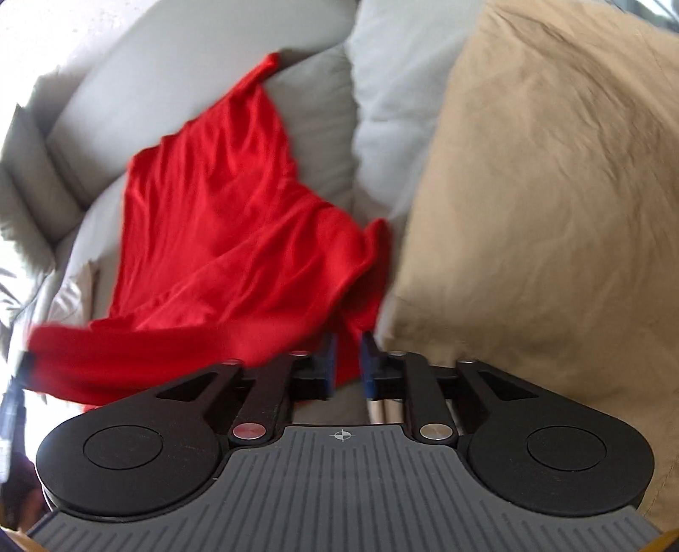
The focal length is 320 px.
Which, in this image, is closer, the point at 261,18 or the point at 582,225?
the point at 582,225

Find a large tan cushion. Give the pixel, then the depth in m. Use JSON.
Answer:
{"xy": [552, 191], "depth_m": 0.102}

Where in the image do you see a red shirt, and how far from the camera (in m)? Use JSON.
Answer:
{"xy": [221, 221], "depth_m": 0.329}

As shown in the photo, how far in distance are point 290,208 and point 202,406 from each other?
0.226m

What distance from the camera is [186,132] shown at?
481mm

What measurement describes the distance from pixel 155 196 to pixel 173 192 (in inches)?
2.12

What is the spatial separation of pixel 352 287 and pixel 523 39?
7.69 inches

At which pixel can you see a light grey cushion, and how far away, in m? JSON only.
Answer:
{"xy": [395, 85], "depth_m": 0.250}

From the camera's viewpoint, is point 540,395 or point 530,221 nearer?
point 540,395

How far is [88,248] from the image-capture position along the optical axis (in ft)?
1.737

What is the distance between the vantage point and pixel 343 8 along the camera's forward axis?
0.367 meters

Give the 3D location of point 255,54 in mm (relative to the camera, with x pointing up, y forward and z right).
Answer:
(367, 430, -154)

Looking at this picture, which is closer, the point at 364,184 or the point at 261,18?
the point at 364,184

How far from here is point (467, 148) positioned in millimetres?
140

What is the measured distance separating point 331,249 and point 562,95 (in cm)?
18.0

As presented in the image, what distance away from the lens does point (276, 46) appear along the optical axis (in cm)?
41.9

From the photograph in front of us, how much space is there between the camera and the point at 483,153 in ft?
0.428

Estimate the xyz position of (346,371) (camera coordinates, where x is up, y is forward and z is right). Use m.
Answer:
(-0.070, 0.212, 0.000)

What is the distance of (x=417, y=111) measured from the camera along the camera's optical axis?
0.221m

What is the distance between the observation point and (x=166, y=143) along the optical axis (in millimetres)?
490
